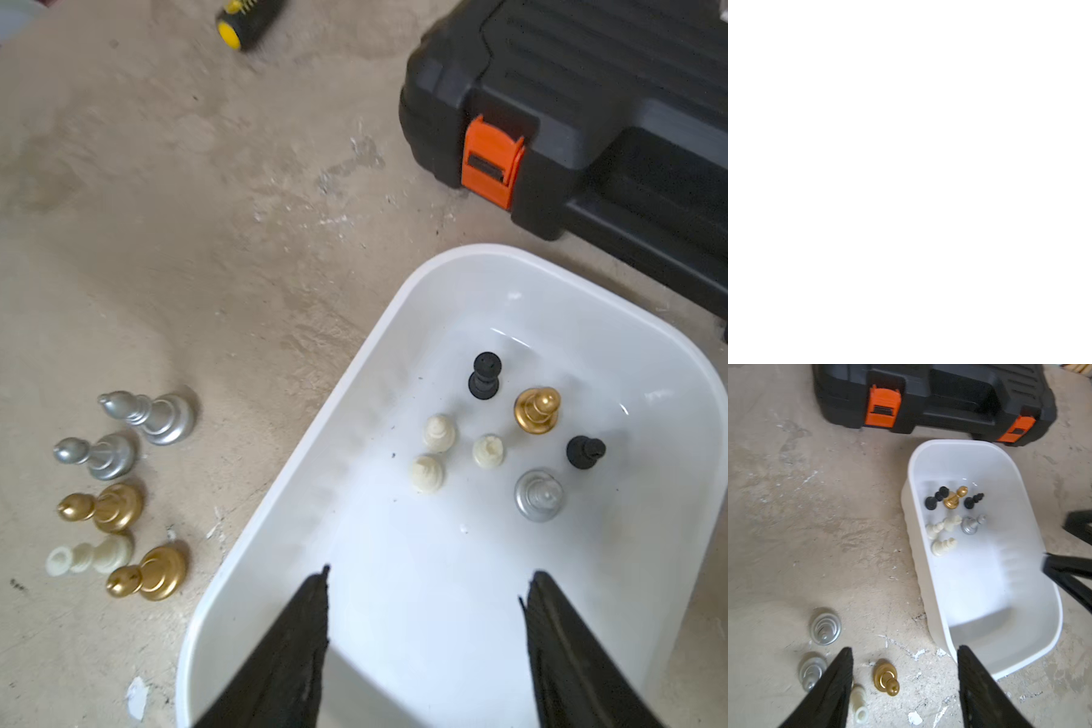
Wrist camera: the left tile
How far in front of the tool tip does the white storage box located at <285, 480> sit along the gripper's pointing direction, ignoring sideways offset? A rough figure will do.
About 0.07 m
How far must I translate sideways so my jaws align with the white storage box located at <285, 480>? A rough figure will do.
0.06 m to the left
